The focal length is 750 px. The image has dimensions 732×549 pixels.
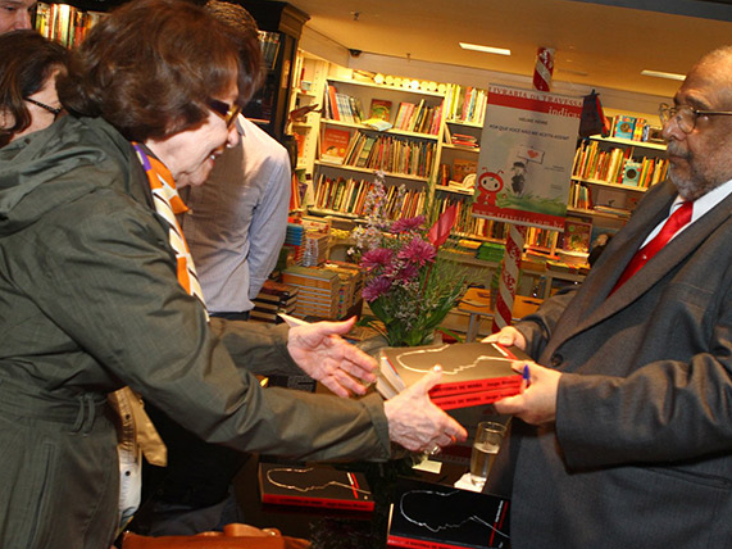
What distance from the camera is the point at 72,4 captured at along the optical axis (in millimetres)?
6206

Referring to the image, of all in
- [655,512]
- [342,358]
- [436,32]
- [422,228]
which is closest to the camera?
[655,512]

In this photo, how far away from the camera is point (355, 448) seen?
146cm

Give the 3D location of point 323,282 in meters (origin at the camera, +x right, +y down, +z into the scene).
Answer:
(-0.30, 0.06, 5.45)

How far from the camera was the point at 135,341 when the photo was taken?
48.2 inches

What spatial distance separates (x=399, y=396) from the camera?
156 centimetres

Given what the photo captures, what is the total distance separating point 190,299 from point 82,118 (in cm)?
40

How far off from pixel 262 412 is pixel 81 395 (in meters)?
0.33

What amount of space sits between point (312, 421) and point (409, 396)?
0.24 meters

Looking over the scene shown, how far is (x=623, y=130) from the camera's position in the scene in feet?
27.2

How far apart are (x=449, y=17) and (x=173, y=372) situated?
4.48m

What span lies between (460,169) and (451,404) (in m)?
7.08

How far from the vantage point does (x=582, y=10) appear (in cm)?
432

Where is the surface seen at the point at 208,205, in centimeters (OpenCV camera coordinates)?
(-69, -30, 331)

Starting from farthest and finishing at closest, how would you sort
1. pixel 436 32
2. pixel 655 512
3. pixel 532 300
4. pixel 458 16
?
pixel 532 300 → pixel 436 32 → pixel 458 16 → pixel 655 512

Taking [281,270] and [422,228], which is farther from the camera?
[281,270]

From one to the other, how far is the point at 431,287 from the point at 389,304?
6.1 inches

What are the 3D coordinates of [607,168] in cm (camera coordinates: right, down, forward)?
(272, -119, 843)

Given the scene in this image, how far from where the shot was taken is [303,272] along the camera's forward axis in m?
5.52

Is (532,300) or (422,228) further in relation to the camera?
(532,300)

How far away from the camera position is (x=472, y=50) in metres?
6.82

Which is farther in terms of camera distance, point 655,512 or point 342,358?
point 342,358

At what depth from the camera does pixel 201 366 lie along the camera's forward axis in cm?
127
